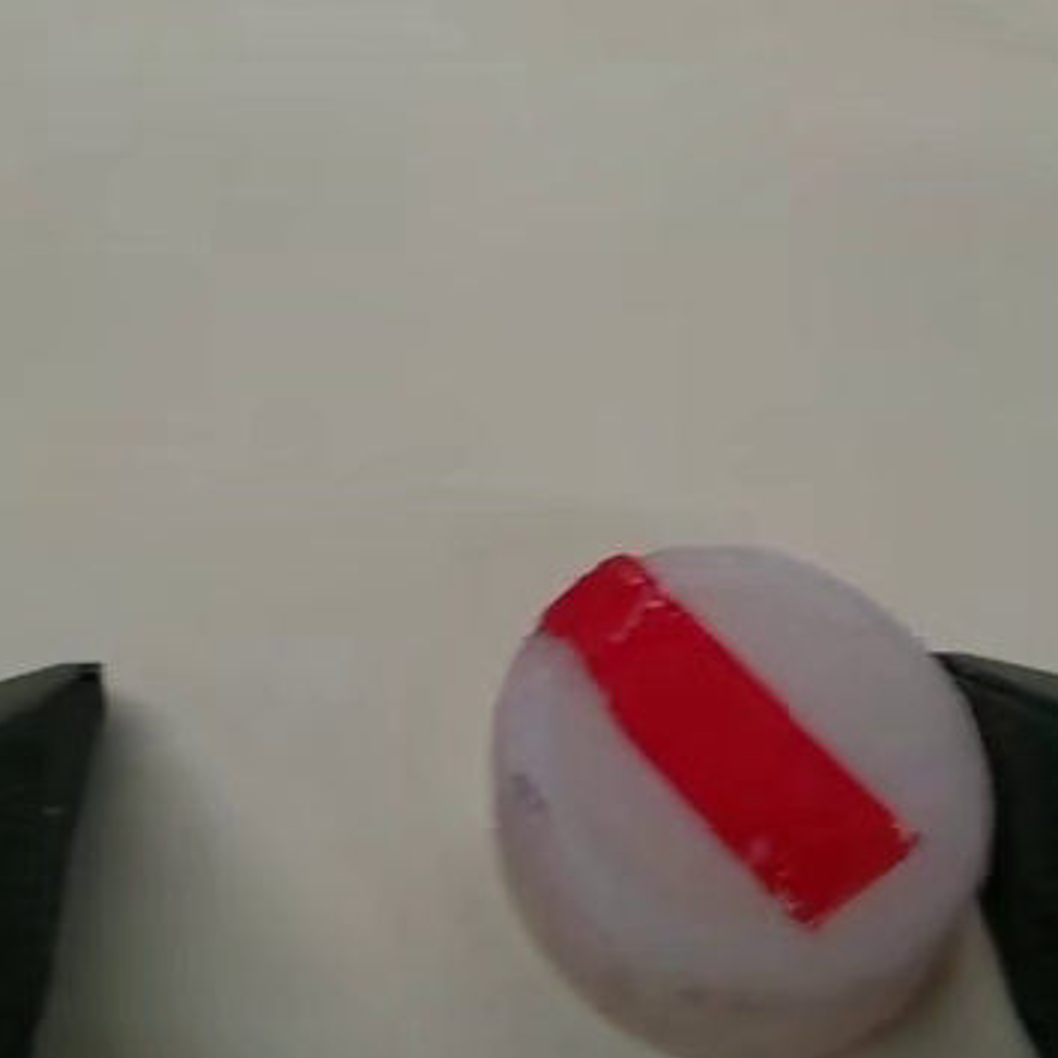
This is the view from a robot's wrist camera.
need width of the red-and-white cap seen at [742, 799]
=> ~3.5cm
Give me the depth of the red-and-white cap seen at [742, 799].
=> ~8.2cm
